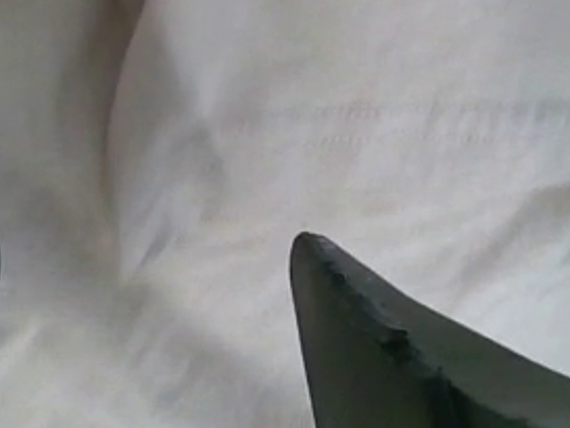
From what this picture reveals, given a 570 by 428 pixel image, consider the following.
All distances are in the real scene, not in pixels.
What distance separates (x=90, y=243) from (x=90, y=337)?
25mm

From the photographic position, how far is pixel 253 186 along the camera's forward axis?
186 millimetres

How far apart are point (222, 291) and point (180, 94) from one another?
0.05m

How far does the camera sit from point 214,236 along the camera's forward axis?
0.19 metres

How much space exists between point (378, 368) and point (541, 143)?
0.14 meters

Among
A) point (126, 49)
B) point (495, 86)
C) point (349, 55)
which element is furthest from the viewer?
point (495, 86)

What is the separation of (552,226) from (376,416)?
0.533ft

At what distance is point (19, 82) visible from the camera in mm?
147

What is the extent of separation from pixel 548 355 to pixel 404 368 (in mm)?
207

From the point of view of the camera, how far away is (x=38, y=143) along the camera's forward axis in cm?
15.4

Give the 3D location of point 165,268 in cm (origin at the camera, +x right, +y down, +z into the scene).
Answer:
(-2.7, 1.2, 18.5)

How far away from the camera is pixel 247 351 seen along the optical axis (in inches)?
8.36

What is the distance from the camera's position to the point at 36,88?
149 millimetres

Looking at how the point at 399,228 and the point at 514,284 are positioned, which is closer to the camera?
the point at 399,228

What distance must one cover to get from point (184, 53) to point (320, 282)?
57mm

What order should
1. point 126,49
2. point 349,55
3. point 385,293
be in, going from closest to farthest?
point 385,293 < point 126,49 < point 349,55

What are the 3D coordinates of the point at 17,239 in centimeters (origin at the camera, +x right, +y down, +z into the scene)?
(-5.5, 0.5, 16.2)

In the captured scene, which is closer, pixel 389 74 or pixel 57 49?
pixel 57 49

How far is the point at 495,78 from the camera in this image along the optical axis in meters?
0.21

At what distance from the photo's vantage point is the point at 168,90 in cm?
16.3

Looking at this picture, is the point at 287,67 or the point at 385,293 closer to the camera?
the point at 385,293

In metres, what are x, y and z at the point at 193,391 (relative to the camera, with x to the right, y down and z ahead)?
(-0.024, 0.045, 0.208)

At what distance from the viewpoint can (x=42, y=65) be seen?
148 mm
